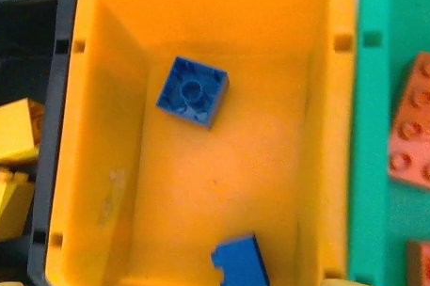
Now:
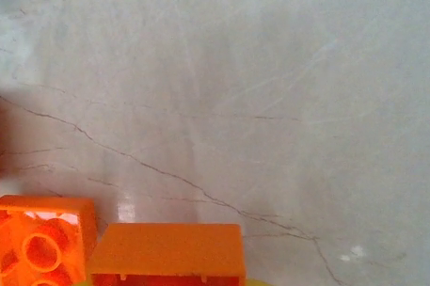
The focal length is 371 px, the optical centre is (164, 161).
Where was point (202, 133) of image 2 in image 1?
out of view
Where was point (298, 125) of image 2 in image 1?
out of view
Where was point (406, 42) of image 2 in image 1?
out of view
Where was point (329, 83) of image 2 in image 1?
out of view
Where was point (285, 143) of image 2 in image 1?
out of view
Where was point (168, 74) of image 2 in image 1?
out of view
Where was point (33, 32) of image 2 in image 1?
out of view
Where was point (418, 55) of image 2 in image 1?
out of view
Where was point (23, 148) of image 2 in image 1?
out of view
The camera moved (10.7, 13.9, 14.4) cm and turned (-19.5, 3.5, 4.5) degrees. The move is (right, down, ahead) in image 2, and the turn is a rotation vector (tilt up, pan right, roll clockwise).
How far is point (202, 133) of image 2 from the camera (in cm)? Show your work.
In image 1: out of view, so can't triangulate
Depth by eye: about 10.5 cm
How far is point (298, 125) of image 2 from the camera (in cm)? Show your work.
In image 1: out of view, so can't triangulate
Depth by eye: about 9.9 cm
